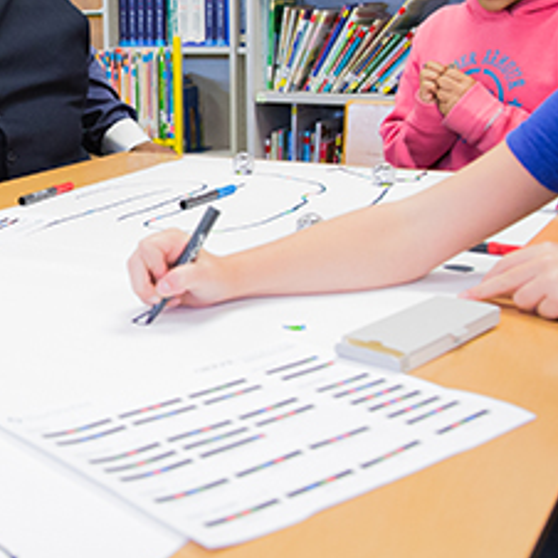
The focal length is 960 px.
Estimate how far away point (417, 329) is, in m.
0.748
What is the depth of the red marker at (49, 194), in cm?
139.1
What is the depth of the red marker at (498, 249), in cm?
106.0
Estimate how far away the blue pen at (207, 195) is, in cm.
131.7
